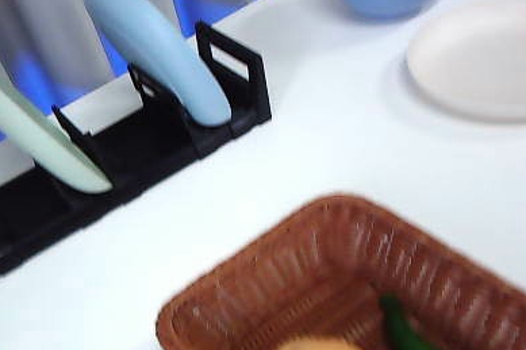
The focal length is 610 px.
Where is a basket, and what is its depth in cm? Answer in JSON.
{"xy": [306, 270], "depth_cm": 48.4}
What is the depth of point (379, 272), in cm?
46.3
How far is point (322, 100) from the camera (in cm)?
66.6
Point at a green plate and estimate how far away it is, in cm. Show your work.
Location: (23, 118)
Edges: (7, 138), (35, 106)
Span in the image = sqrt((35 - 7)**2 + (138 - 106)**2) = 43 px
True span ~ 3.5 cm
Distance = focal length * true span / span in the image = 610 * 3.5 / 43 = 49.7 cm
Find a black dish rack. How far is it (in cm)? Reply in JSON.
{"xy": [125, 161], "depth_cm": 64.5}
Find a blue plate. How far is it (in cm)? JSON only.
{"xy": [153, 42], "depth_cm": 53.3}
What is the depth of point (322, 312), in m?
0.466
